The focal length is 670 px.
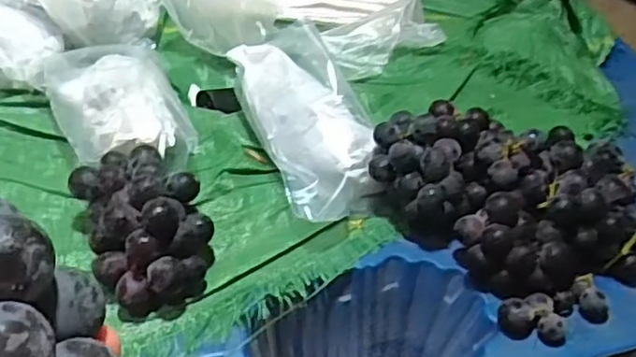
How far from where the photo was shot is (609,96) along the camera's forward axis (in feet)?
2.876

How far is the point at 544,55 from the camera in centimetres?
92.5

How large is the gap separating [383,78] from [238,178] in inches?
11.34

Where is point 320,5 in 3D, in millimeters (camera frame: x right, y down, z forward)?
(3, -254, 974)

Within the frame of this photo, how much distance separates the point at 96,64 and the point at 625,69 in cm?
71.5

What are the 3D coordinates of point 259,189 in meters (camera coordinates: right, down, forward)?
(-0.063, 0.012, 0.718)

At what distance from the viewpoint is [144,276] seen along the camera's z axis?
1.902 feet

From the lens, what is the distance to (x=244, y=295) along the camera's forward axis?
24.35 inches

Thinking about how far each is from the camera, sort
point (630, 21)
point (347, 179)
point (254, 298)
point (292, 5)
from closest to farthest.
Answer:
1. point (254, 298)
2. point (347, 179)
3. point (292, 5)
4. point (630, 21)

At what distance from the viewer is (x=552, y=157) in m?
0.690

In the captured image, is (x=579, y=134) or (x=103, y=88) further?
(x=579, y=134)

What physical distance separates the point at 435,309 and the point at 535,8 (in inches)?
20.68

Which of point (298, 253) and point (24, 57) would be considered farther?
point (24, 57)

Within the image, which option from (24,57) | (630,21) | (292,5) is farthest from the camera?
(630,21)

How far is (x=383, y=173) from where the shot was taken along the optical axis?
26.27 inches

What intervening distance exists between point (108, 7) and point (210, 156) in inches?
9.48

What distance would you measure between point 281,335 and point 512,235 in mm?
243

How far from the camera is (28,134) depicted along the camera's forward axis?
0.746 meters

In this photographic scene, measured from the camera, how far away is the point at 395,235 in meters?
0.694

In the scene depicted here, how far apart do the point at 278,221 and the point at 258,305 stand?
105 millimetres

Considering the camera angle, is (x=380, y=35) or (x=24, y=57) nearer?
(x=24, y=57)

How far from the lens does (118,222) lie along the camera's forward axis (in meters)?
0.575

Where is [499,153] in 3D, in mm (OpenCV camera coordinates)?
(183, -25, 670)
